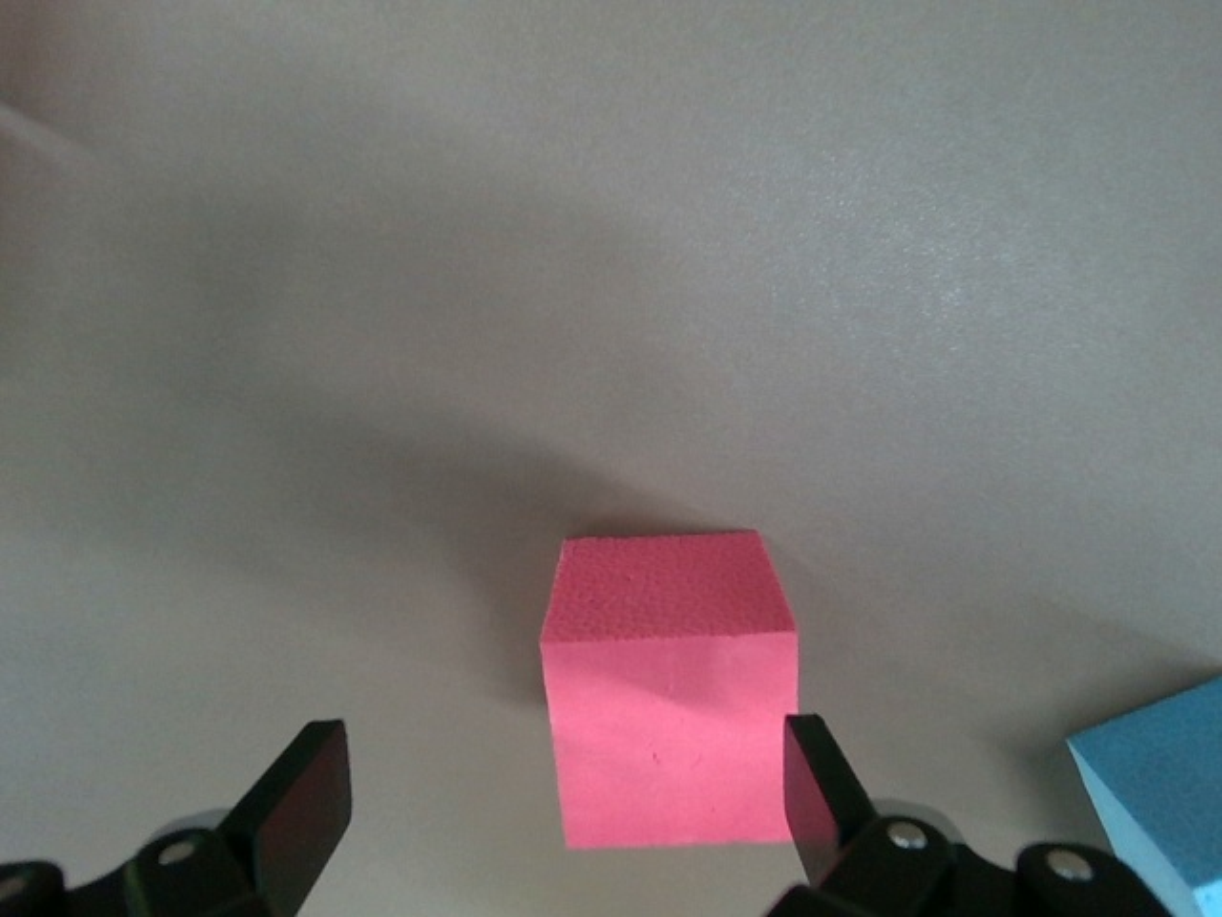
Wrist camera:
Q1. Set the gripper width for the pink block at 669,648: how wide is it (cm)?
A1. I'd say 5.9 centimetres.

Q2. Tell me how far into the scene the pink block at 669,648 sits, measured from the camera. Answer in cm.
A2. Estimated at 17.1 centimetres.

